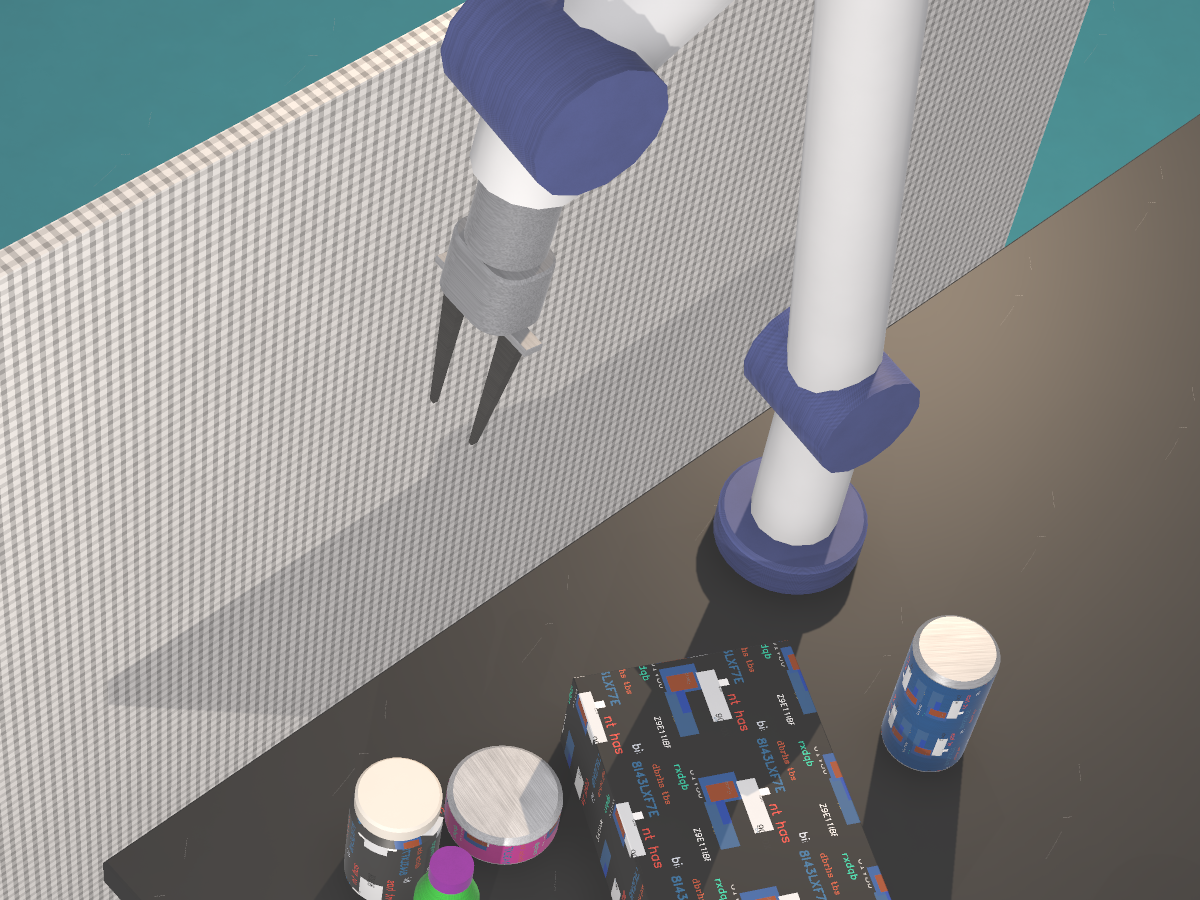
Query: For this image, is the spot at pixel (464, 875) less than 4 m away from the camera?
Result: yes
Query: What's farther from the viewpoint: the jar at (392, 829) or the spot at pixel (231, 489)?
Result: the spot at pixel (231, 489)
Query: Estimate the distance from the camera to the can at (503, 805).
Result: about 2.00 m
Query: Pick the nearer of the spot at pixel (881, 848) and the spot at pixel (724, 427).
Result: the spot at pixel (881, 848)
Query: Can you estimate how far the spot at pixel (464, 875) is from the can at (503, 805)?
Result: about 0.16 m
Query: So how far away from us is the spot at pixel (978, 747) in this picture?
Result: about 2.12 m
